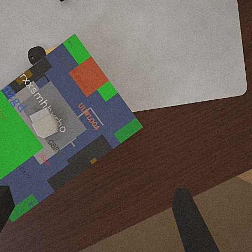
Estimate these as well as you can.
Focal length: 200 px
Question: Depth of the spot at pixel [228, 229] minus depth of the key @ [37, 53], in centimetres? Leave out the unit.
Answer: 28.7

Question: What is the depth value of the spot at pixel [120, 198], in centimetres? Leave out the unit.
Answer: 27.2

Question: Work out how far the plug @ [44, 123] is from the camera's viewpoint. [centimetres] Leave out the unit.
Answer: 21.9

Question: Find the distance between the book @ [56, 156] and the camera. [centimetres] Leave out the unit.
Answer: 23.1

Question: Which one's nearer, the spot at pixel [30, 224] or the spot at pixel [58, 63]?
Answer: spot at pixel [58, 63]

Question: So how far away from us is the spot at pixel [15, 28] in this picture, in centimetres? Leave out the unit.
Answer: 25.1

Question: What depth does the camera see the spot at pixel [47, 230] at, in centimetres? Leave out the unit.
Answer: 27.0

